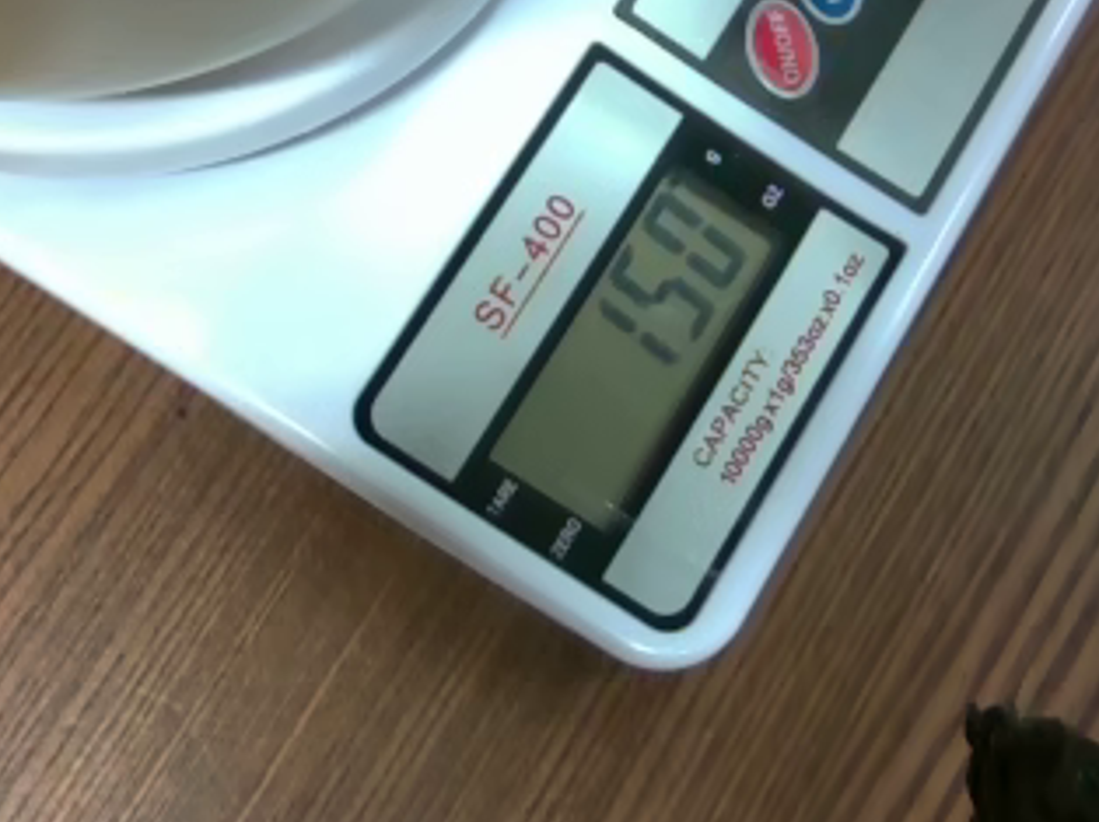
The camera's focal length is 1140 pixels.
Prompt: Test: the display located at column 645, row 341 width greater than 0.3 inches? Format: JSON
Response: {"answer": true}

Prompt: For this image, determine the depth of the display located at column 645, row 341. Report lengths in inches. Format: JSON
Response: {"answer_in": 6}

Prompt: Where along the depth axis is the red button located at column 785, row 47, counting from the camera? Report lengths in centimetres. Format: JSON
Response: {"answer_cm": 17}

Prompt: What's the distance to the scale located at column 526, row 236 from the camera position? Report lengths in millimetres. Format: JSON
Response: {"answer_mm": 163}

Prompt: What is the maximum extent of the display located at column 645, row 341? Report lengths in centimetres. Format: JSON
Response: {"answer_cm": 5}

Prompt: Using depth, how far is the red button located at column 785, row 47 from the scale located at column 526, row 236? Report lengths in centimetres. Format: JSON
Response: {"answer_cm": 5}

